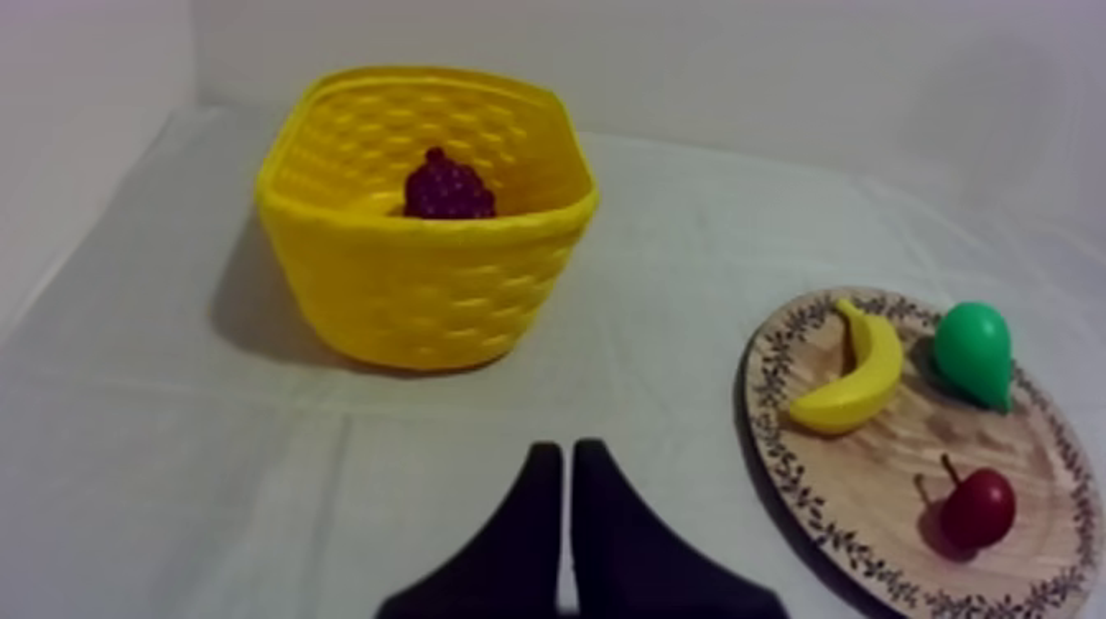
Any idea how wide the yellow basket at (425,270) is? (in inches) About 7 inches.
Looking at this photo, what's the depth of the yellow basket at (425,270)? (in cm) About 32 centimeters.
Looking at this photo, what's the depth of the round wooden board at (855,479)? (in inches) About 14 inches.
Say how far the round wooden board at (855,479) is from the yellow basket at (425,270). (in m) About 0.29 meters.
